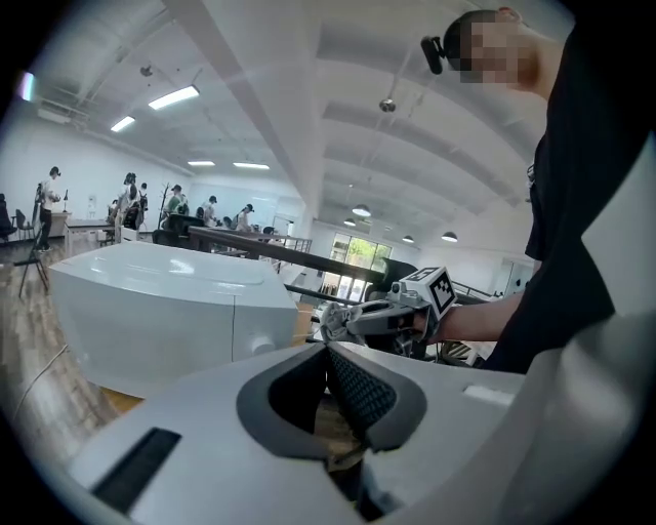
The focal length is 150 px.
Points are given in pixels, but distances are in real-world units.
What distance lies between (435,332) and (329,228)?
5962mm

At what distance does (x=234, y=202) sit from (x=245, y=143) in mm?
2092

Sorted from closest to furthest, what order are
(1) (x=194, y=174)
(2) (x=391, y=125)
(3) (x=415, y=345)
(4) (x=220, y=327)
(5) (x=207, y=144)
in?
(4) (x=220, y=327) < (3) (x=415, y=345) < (2) (x=391, y=125) < (5) (x=207, y=144) < (1) (x=194, y=174)

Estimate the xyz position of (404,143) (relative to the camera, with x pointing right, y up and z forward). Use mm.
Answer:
(1700, 2646, 2690)

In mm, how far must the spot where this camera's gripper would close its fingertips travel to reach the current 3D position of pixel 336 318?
109

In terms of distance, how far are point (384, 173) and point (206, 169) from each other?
19.864 feet

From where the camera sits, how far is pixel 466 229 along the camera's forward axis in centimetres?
468.5

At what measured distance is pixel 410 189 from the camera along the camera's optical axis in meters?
4.102

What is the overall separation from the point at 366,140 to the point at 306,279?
4.694 meters

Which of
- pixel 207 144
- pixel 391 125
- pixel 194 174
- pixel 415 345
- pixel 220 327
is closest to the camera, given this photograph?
pixel 220 327

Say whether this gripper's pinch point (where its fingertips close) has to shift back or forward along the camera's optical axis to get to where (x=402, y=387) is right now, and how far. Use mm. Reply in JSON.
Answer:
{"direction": "back", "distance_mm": 63}

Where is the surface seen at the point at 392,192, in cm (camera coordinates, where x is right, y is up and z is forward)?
(208.6, 227.9, 450.1)

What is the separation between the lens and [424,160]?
295.7 cm

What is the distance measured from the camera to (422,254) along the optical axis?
628.3 centimetres

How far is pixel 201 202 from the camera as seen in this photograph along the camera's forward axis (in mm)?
4493

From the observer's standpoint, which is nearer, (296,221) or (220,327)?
(220,327)

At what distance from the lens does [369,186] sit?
14.711 feet

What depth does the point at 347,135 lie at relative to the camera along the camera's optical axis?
9.499 feet

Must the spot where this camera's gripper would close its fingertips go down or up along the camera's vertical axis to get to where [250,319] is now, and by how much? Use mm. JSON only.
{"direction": "down", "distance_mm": 27}

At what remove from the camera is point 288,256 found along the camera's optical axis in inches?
35.88

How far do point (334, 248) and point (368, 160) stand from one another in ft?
11.098

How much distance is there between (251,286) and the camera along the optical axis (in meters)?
0.258

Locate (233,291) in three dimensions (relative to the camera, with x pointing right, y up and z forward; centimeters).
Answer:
(-14.6, -4.4, 21.8)

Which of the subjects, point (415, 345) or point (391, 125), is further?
point (391, 125)

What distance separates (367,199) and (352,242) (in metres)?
1.740

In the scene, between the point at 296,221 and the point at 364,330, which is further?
the point at 296,221

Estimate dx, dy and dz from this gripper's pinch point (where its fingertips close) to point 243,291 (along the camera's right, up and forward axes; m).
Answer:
(-0.142, 0.008, 0.119)
